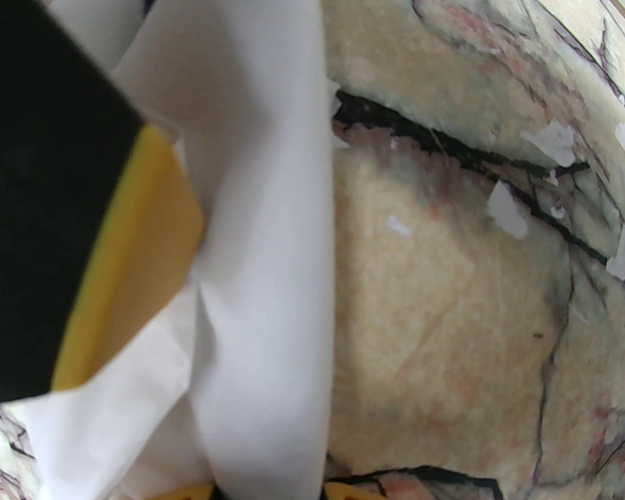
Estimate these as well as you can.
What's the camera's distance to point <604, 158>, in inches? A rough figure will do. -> About 4 in from the camera.
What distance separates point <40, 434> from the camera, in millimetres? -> Looks like 79 mm.
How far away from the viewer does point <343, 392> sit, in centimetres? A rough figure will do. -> 9 cm.
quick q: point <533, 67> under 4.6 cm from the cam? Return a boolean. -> false
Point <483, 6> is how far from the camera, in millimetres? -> It's about 98 mm away.
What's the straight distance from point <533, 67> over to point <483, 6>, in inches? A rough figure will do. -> ~1 in
